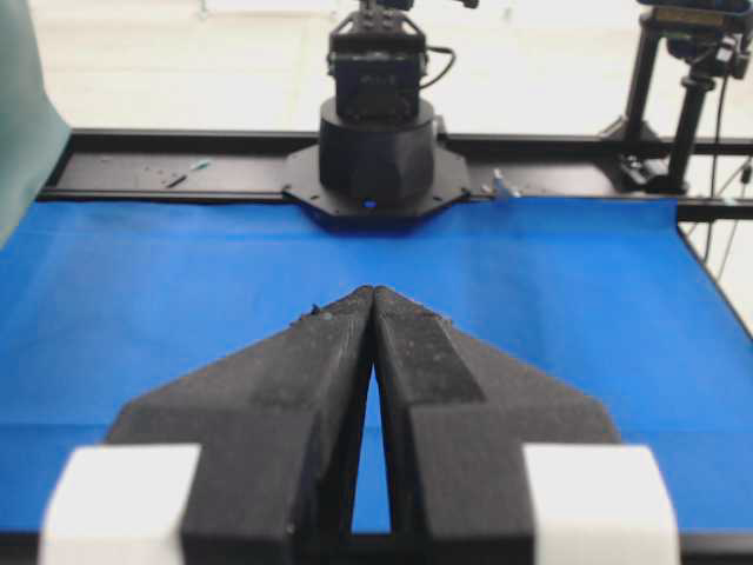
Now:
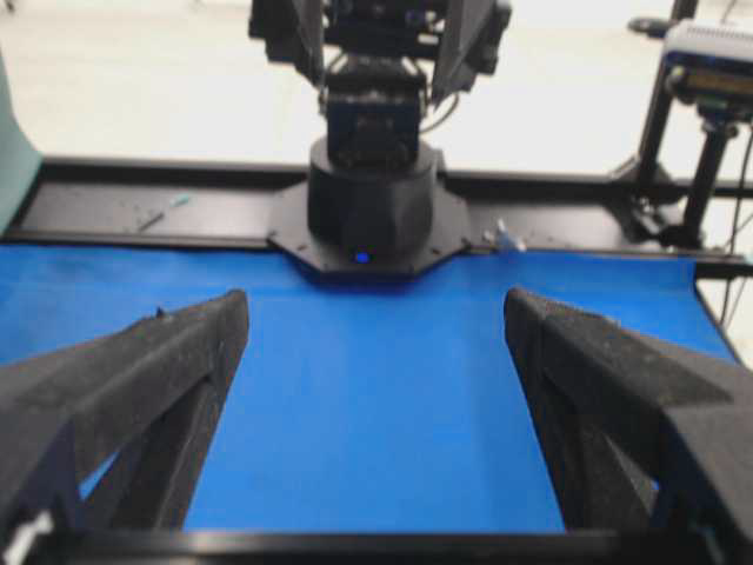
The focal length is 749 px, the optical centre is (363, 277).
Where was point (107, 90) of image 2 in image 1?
[119, 94]
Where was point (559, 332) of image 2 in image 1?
on the gripper
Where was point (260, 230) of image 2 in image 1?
[275, 185]
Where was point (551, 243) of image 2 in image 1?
[545, 193]
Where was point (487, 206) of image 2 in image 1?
[486, 165]
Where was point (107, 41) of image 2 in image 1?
[118, 49]
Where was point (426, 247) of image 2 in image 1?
[428, 195]
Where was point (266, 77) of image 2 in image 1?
[273, 78]
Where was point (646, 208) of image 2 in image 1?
[634, 164]
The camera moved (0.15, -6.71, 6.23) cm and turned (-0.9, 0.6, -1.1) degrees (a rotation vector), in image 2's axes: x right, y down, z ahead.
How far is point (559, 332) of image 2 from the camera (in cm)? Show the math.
In image 1: it moves with the camera, so can't triangulate
Depth by eye ≈ 12.6 cm
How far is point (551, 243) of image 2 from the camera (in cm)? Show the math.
In image 1: (545, 193)
Lens distortion: small
Without the rotation = (545, 193) rotated by (0.9, -0.6, 1.1) degrees = (539, 185)
Disparity in y = 185 - 243 = -58 px
Pixels from centre = 185 - 277 = -92 px
Depth = (focal length * move down - pixels from centre * move ahead) / disparity = (749 * (-6.71) - (-92) * 6.23) / (-58) = (-5025.79 - (-573.16)) / (-58) = -4452.63 / (-58) = 76.8 cm
